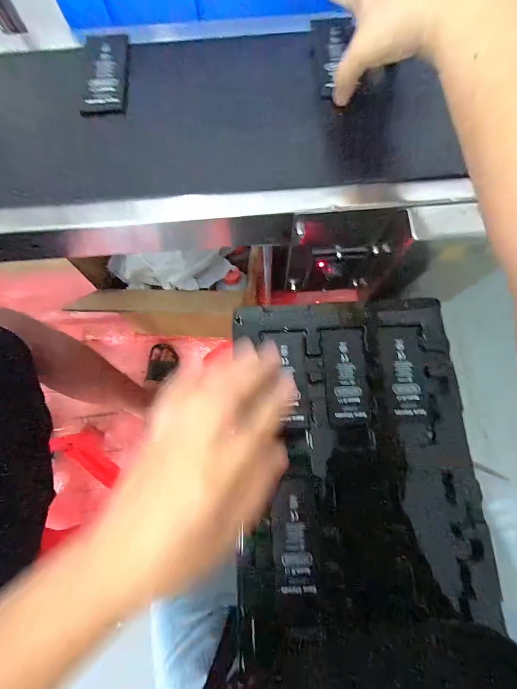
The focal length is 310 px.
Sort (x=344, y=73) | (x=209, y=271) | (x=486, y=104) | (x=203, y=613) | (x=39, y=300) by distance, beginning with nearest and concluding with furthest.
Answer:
(x=486, y=104) → (x=344, y=73) → (x=203, y=613) → (x=209, y=271) → (x=39, y=300)

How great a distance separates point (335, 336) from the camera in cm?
33.0

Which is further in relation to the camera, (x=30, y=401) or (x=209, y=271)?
(x=209, y=271)

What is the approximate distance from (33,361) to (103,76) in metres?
0.50

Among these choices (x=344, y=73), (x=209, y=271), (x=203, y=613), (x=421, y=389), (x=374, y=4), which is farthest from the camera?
(x=209, y=271)

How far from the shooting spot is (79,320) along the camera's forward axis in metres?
0.97

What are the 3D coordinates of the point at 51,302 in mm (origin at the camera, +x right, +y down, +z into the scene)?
(-770, -154, 1142)

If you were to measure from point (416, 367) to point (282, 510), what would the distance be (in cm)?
19.7

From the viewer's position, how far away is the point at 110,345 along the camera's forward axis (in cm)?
97.8

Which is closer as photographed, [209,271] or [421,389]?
[421,389]

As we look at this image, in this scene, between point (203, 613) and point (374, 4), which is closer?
point (374, 4)

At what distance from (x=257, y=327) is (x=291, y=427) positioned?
11.0 cm

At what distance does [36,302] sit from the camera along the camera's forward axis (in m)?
1.11

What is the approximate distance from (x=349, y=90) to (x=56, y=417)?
0.74 metres

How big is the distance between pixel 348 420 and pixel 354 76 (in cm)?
30.4

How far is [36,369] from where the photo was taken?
0.59 meters

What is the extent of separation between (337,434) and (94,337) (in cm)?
90.6

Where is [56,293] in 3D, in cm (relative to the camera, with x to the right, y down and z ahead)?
(-75.3, -19.2, 114.8)

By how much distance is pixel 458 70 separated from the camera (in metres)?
0.19

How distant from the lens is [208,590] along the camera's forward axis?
1.286ft

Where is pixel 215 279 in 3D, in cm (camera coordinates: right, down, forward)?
(-10.6, -15.9, 75.2)

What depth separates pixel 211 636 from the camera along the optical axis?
1.208ft

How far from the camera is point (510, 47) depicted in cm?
16.4
